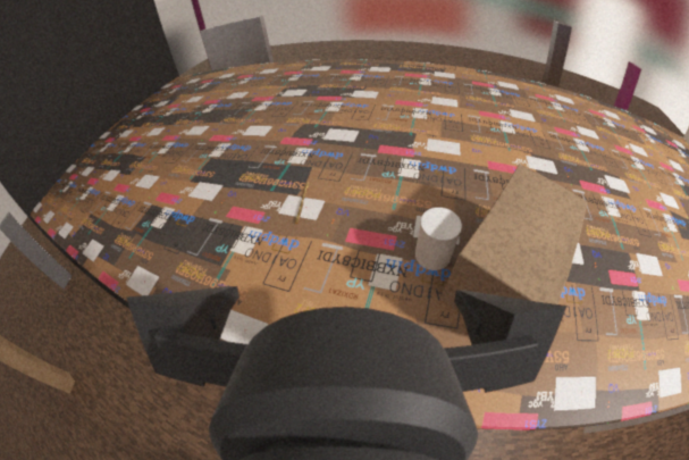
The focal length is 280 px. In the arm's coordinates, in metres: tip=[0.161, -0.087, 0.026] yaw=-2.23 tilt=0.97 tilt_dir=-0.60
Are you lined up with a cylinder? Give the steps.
Cylinder: at (437, 237)
Going straight down, the gripper lands at: (358, 352)
Gap right in the image ≈ 0.066 m
Gap up in the image ≈ 0.076 m
Image right, in the arm's axes = (cos(yaw), sin(yaw)) = (cos(-2.23), sin(-2.23)) = (-0.612, -0.790)
Image up, in the arm's axes = (-sin(yaw), cos(yaw)) = (0.790, -0.612)
Move = gap right × image right + gap up × image up = 0.066 × (-0.612, -0.790) + 0.076 × (0.790, -0.612) = (0.020, -0.099) m
Goal = tip + move = (0.161, -0.087) + (0.020, -0.099) = (0.181, -0.186) m
Distance to move = √(0.020² + (-0.099)²) = 0.101 m
Lined up (within 0.02 m)? 0.101 ≥ 0.02, so no
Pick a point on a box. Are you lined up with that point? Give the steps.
Box: at (521, 243)
Going straight down, the gripper lands at: (358, 352)
Gap right in the image ≈ 0.123 m
Gap up in the image ≈ 0.047 m
Image right, in the arm's axes = (cos(yaw), sin(yaw)) = (cos(-2.23), sin(-2.23)) = (-0.612, -0.790)
Image up, in the arm's axes = (-sin(yaw), cos(yaw)) = (0.790, -0.612)
Move = gap right × image right + gap up × image up = 0.123 × (-0.612, -0.790) + 0.047 × (0.790, -0.612) = (-0.038, -0.126) m
Goal = tip + move = (0.161, -0.087) + (-0.038, -0.126) = (0.123, -0.213) m
Distance to move = √((-0.038)² + (-0.126)²) = 0.132 m
Lined up (within 0.02 m)? 0.132 ≥ 0.02, so no
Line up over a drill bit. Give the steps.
Drill bit: at (301, 205)
Going straight down, the gripper lands at: (358, 352)
Gap right in the image ≈ -0.064 m
Gap up in the image ≈ 0.164 m
Image right, in the arm's axes = (cos(yaw), sin(yaw)) = (cos(-2.23), sin(-2.23)) = (-0.612, -0.790)
Image up, in the arm's axes = (-sin(yaw), cos(yaw)) = (0.790, -0.612)
Move = gap right × image right + gap up × image up = -0.064 × (-0.612, -0.790) + 0.164 × (0.790, -0.612) = (0.169, -0.050) m
Goal = tip + move = (0.161, -0.087) + (0.169, -0.050) = (0.330, -0.137) m
Distance to move = √(0.169² + (-0.050)²) = 0.176 m
Lined up to begin with (within 0.02 m)? 0.176 ≥ 0.02, so no
